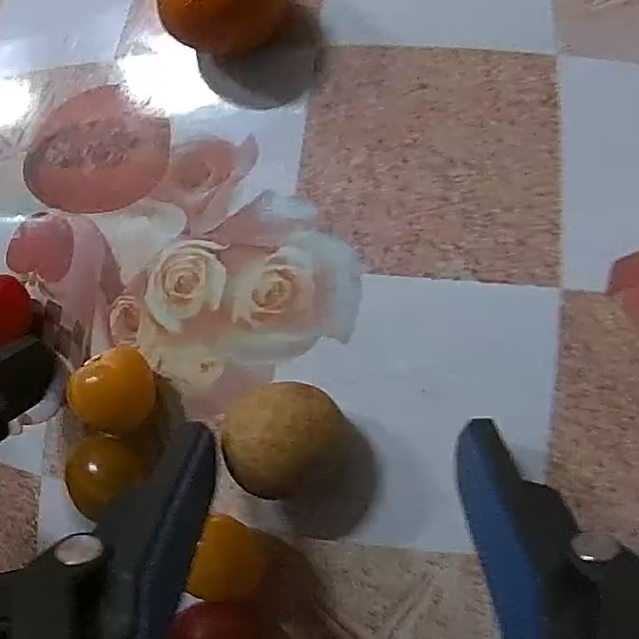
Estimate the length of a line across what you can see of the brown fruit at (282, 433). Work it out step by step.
Physical size ≈ 2.2 cm
Endpoints: (257, 388), (308, 480)
Size in the image = √((308 − 257)² + (480 − 388)²) = 105 px
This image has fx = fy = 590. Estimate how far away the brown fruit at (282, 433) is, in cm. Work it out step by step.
Depth = focal length × physical size ÷ size in the image = 590 × 2.2 ÷ 105 = 12.4 cm
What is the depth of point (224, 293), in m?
0.145
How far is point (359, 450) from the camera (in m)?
0.132
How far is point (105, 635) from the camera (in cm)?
6.2
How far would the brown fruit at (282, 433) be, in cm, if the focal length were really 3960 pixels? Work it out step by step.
Depth = focal length × physical size ÷ size in the image = 3960 × 2.2 ÷ 105 = 83.0 cm
